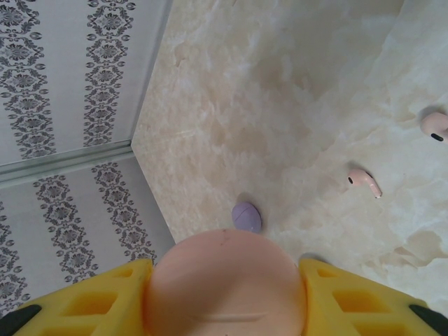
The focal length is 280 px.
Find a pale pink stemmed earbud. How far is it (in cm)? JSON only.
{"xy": [358, 178], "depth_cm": 24.0}
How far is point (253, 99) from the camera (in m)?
0.332
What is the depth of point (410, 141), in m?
0.210
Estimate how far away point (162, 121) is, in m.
0.543
